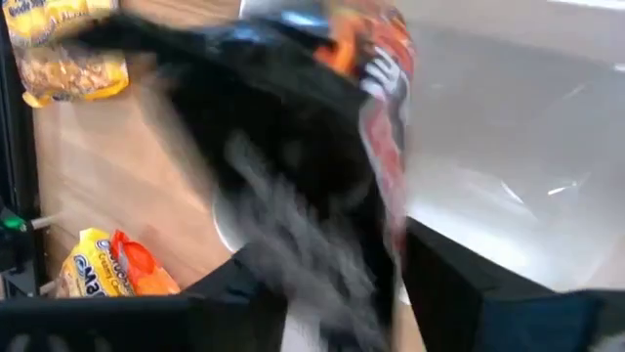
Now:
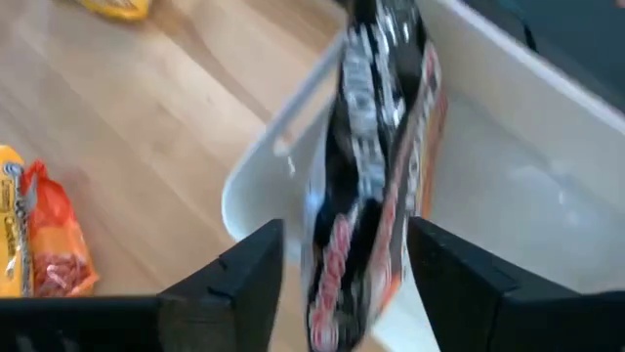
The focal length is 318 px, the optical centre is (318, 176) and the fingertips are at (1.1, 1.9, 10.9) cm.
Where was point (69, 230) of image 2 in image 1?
[158, 274]
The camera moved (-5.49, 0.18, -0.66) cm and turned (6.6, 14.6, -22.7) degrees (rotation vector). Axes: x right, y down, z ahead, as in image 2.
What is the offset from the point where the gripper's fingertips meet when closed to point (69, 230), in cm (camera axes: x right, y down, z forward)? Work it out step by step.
In image 1: (158, 274)
Lens distortion: small
With the camera's turn undone = (158, 274) rotated by (-6.6, -14.6, 22.7) degrees = (-11, 234)
Shift in x = -11 − 69 = -80 px
Pixels from centre = -11 − 318 = -329 px
Depth = (focal length × move right − pixels from centre × move ahead) / shift = (318 × (-5.49) − (-329) × (-0.66)) / (-80) = (-1745.82 − 217.14) / (-80) = -1962.96 / (-80) = 24.5 cm
Right of the camera ≈ -19.4 cm
Down from the camera ≈ 4.2 cm
Offset = (right, down, depth) − fingertips = (-19.4, 4.2, 24.5) − (1.1, 1.9, 10.9) = (-20.5, 2.3, 13.6) cm
Would closing now pinch that exact spot? no
